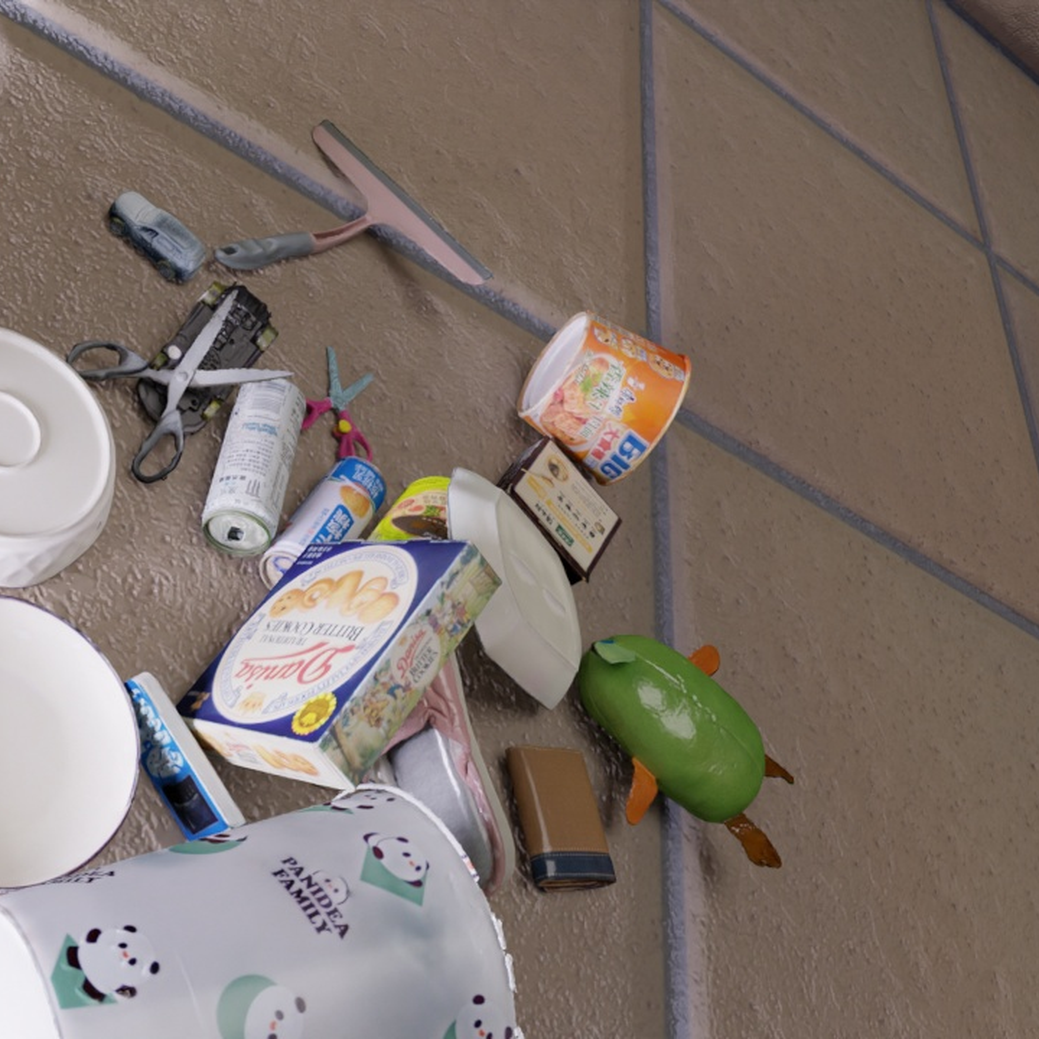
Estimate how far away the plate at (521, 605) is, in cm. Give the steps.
Edge pixels: (487, 479), (548, 708)
Actual size ≈ 19.3 cm
Size in the image = √((548 - 487)² + (708 - 479)²) = 237 px
Focal length ≈ 1320 px
Depth = focal length · actual size / size in the image = 1320 · 19.3 / 237 = 107.5 cm
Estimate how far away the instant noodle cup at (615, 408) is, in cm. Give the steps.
Edge pixels: (684, 356), (599, 483)
Actual size ≈ 14.9 cm
Size in the image = √((684 - 599)² + (483 - 356)²) = 153 px
Depth = focal length · actual size / size in the image = 1320 · 14.9 / 153 = 128.5 cm
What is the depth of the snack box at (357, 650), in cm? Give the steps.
Edge pixels: (431, 540), (252, 769)
Actual size ≈ 19.7 cm
Size in the image = √((431 - 252)² + (769 - 540)²) = 291 px
Depth = focal length · actual size / size in the image = 1320 · 19.7 / 291 = 89.4 cm
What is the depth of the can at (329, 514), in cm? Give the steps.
Edge pixels: (372, 462), (269, 588)
Actual size ≈ 13.0 cm
Size in the image = √((372 - 269)² + (588 - 462)²) = 163 px
Depth = focal length · actual size / size in the image = 1320 · 13.0 / 163 = 105.3 cm
